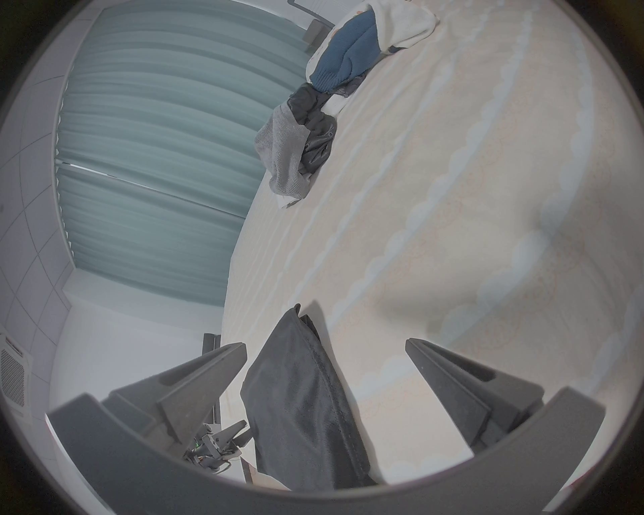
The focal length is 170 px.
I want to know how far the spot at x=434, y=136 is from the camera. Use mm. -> Looks like 117mm.
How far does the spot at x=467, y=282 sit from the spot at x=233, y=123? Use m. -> 1.572m or so.
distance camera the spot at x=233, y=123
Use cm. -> About 101.3cm from the camera.
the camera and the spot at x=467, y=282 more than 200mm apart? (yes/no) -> no
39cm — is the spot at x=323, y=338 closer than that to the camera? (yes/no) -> yes
